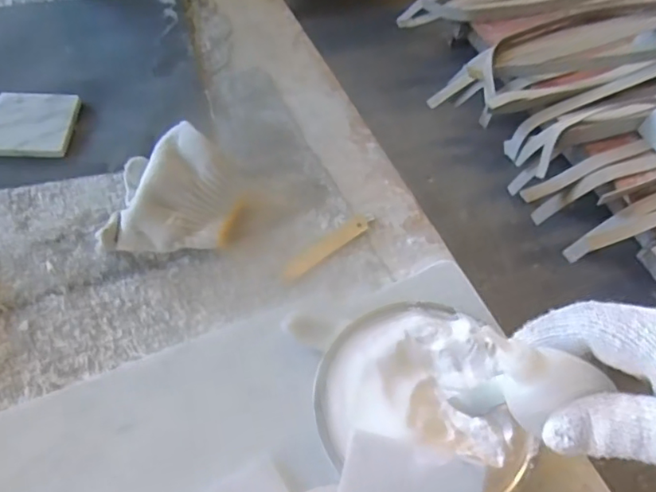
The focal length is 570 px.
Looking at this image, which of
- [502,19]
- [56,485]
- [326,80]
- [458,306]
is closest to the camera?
[56,485]

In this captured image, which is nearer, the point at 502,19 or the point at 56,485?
the point at 56,485

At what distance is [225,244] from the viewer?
0.491m

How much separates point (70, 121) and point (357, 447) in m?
0.423

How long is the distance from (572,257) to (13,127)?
1326 mm

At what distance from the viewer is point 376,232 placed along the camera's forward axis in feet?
1.703

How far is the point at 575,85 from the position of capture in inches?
60.81

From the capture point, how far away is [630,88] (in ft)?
5.143

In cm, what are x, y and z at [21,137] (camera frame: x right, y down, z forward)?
(-28.7, -10.2, 53.2)

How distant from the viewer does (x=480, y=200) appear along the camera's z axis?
5.240 ft

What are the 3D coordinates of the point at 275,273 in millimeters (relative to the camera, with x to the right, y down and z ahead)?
(-44, 23, 484)

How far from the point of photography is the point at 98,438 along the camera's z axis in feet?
1.289

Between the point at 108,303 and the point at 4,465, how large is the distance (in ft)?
0.439

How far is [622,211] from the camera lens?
1450 millimetres

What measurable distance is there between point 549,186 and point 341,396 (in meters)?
1.316

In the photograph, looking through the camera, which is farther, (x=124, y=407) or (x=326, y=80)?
(x=326, y=80)

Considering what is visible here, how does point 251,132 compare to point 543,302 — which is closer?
point 251,132

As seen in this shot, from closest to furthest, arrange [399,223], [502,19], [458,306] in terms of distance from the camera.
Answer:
1. [458,306]
2. [399,223]
3. [502,19]

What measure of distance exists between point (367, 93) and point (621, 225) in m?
0.860

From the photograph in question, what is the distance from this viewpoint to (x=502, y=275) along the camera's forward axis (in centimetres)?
158.3

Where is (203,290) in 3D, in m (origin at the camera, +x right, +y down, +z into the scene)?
(-0.104, 0.037, 0.473)

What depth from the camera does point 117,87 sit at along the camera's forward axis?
586mm

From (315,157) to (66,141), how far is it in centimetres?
23.8
